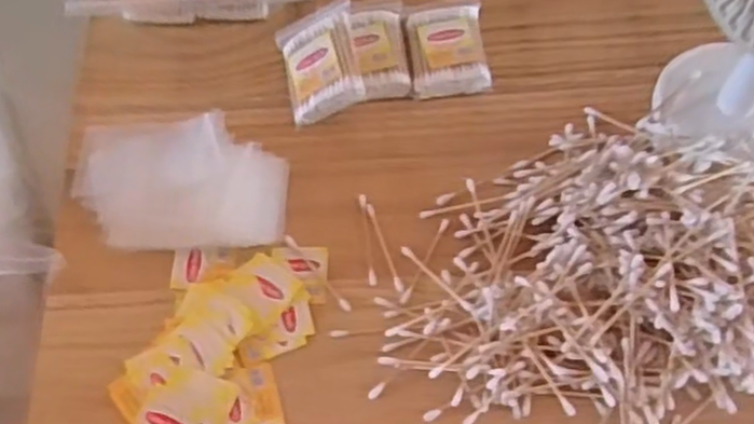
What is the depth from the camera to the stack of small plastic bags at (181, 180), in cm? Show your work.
Edges: (73, 186), (288, 177)
Actual size across the line of sight ≈ 15.0 cm
Size in the image = √((288 − 73)² + (186 − 177)²) = 215 px
Focal length ≈ 780 px
Depth = focal length × actual size ÷ size in the image = 780 × 15.0 ÷ 215 = 54.4 cm
